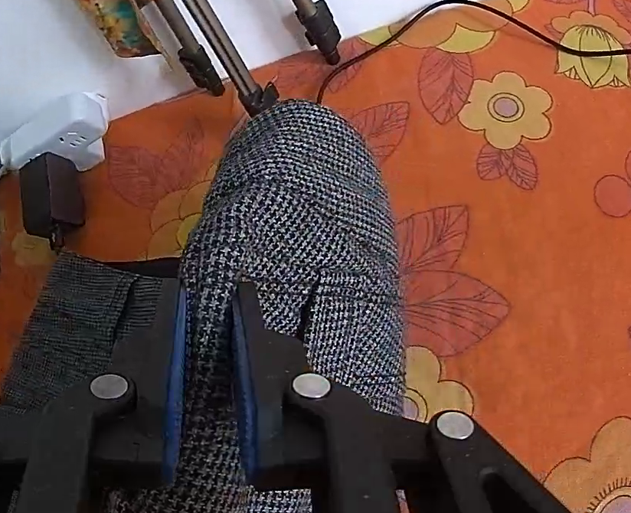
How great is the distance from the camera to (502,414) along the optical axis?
0.728 ft

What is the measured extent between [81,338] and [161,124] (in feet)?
0.68

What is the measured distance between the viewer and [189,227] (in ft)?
1.09

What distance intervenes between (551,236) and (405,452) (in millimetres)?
218

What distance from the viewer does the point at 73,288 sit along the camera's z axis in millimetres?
314

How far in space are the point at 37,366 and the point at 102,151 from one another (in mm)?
209

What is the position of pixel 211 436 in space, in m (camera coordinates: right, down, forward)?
(-0.024, 0.046, 0.111)

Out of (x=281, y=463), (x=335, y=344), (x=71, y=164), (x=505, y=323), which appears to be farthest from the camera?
(x=71, y=164)

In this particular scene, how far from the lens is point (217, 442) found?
0.11m

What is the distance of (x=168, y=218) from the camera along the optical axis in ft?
1.12

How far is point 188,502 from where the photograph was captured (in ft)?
0.34

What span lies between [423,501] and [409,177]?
246 mm

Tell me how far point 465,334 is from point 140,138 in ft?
1.05

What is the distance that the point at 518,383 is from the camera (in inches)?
8.91

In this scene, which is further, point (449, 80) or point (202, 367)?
point (449, 80)

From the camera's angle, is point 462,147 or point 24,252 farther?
point 24,252

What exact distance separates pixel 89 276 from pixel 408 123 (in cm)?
25.2

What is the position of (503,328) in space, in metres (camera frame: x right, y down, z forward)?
(0.103, 0.042, 0.241)

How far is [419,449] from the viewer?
0.255ft

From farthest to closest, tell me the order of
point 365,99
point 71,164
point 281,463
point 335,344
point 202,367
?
1. point 71,164
2. point 365,99
3. point 335,344
4. point 202,367
5. point 281,463

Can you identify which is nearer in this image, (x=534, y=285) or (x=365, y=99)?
(x=534, y=285)

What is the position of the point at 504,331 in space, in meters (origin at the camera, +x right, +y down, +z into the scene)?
(0.104, 0.043, 0.240)

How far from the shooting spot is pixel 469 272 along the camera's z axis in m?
0.26
